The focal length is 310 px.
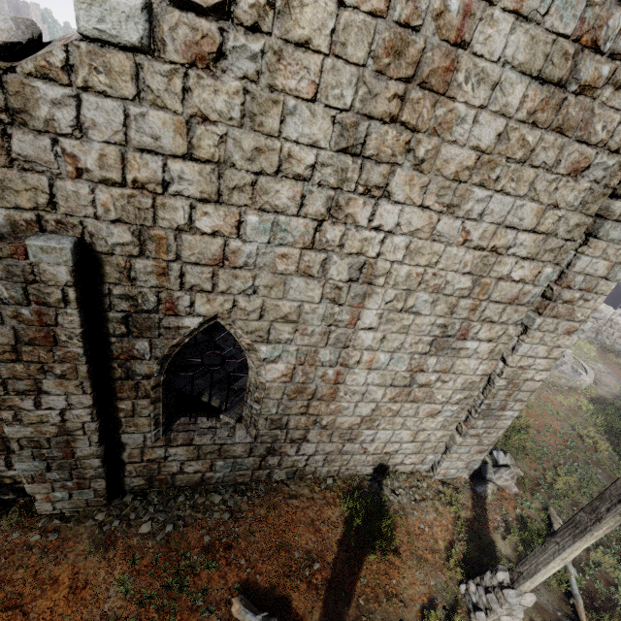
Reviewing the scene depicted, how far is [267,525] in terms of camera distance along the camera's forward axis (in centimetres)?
700

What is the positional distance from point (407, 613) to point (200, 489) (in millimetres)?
5014

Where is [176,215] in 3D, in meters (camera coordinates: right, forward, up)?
(-1.83, 4.24, 1.29)

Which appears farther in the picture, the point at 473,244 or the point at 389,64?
the point at 473,244

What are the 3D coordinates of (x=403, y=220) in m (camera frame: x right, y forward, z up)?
(1.48, 4.95, 1.43)

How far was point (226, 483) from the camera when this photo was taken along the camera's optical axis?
25.0 ft

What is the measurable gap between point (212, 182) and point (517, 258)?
5455 millimetres

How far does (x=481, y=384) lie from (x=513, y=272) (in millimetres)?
2981

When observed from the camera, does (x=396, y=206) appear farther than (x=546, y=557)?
No

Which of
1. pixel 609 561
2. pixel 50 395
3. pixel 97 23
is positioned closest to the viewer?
pixel 97 23

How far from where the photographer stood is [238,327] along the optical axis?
17.8 ft

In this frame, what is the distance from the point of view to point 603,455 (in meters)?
10.8

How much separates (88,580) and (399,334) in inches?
289

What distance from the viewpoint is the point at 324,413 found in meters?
7.02

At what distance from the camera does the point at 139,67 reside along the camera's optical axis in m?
3.36

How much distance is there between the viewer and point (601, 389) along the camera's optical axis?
14688 millimetres

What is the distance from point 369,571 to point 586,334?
2119 cm

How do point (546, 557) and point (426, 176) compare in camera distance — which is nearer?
point (426, 176)

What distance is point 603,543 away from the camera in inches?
320

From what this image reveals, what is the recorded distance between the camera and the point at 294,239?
477 cm

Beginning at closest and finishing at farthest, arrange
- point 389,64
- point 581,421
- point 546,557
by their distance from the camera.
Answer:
point 389,64
point 546,557
point 581,421

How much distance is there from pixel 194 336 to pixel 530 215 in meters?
6.25

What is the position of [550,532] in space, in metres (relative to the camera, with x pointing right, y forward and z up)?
(6.25, 8.08, -5.77)
